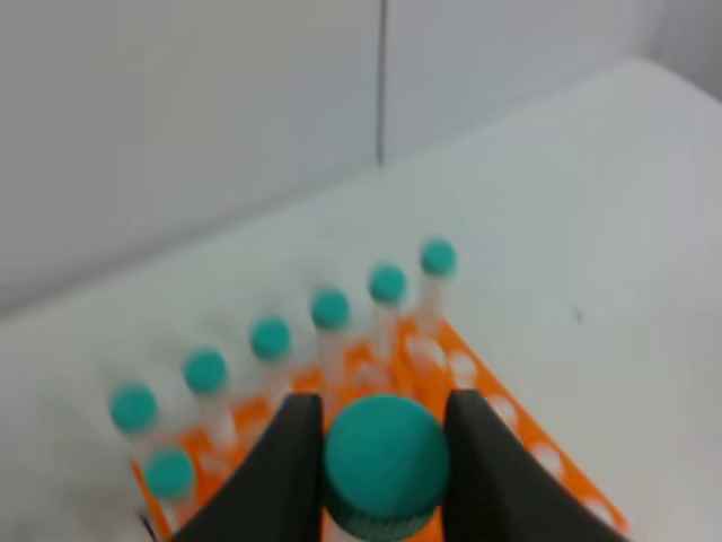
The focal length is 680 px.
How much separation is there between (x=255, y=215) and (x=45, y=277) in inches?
6.47

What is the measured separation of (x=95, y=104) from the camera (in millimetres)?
427

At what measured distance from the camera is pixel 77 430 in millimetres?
436

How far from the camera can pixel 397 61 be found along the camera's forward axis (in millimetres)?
546

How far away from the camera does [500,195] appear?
603mm

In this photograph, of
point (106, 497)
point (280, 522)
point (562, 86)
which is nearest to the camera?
point (280, 522)

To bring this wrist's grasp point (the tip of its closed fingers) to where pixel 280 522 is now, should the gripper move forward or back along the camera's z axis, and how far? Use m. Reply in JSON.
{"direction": "back", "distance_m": 0.043}

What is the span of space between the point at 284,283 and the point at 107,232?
0.132 m

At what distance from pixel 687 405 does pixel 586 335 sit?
80mm

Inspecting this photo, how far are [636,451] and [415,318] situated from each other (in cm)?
17.0

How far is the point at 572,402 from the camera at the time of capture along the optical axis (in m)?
0.467

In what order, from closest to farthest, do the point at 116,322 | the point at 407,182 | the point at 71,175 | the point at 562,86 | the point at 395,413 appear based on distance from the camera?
the point at 395,413, the point at 71,175, the point at 116,322, the point at 407,182, the point at 562,86

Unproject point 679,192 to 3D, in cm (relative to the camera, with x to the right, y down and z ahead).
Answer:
(27.9, -7.4, 61.7)

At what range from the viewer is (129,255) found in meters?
0.523

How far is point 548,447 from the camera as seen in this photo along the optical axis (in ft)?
1.279

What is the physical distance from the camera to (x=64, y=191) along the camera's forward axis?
0.456 metres

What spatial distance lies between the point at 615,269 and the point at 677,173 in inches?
5.87

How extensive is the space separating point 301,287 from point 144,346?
12.0cm

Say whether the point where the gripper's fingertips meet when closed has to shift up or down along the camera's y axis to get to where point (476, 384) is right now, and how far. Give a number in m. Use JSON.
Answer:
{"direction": "down", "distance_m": 0.035}

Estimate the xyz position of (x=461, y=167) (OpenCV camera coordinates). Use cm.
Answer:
(8.7, -9.9, 62.6)

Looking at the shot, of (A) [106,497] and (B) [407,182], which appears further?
(B) [407,182]

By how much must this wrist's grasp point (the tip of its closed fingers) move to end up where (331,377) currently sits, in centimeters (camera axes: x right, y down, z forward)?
(-2.4, 2.8, 26.6)

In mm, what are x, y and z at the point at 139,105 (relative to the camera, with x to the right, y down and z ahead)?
(-147, -109, 445)

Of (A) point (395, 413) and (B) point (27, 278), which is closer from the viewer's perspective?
(A) point (395, 413)

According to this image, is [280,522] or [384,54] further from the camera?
[384,54]

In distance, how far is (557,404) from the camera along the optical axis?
465mm

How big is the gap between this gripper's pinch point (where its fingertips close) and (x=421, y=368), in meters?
0.296
